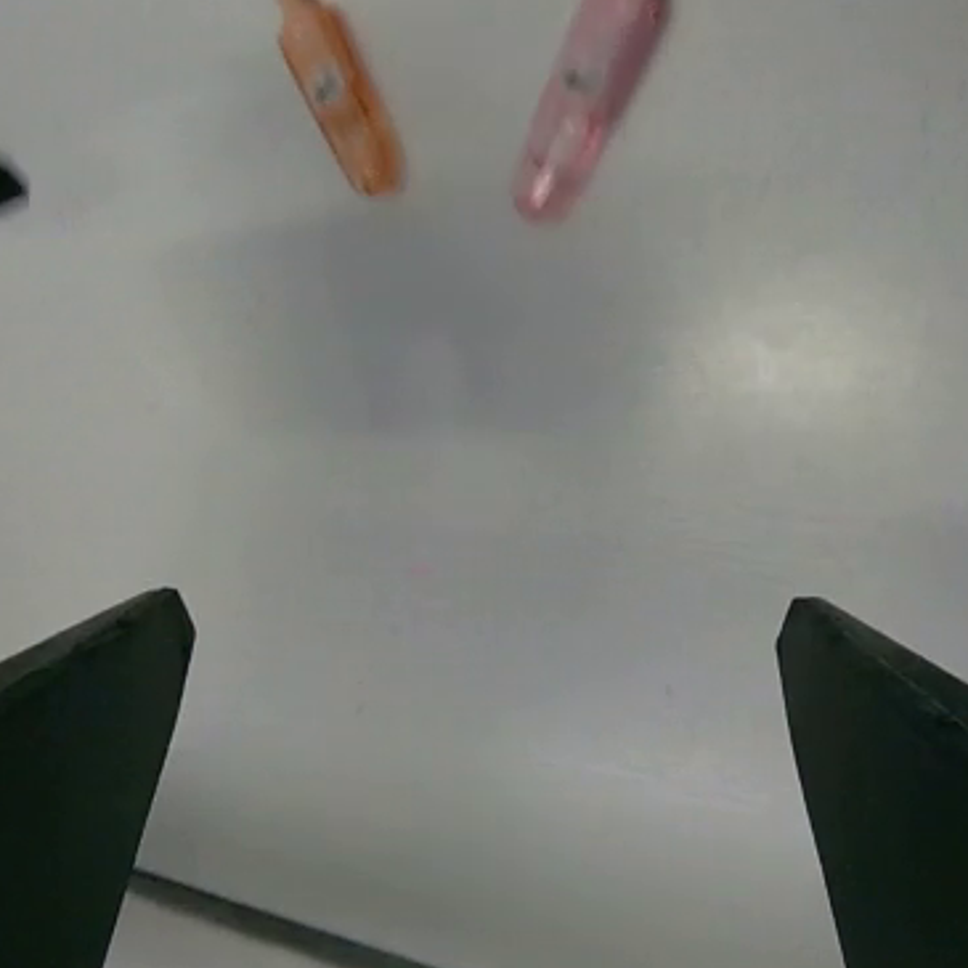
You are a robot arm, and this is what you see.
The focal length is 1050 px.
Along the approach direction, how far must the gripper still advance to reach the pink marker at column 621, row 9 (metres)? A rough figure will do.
0.26 metres
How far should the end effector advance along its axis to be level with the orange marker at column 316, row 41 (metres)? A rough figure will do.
0.32 metres
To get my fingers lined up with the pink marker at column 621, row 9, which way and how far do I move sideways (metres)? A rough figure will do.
right by 0.04 metres
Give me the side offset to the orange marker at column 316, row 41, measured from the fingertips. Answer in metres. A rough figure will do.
left by 0.08 metres
